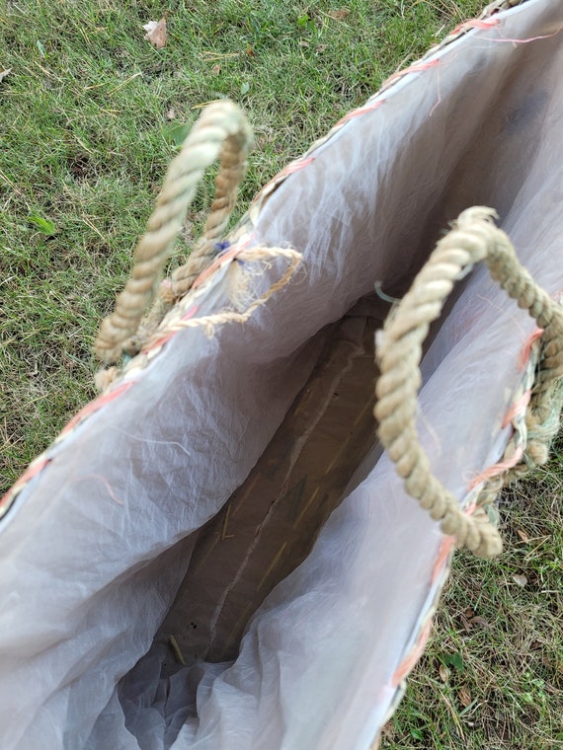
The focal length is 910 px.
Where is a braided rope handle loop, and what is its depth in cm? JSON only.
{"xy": [170, 215], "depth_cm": 46.3}
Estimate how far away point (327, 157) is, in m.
0.600
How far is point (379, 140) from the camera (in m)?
0.617
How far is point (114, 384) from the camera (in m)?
0.521
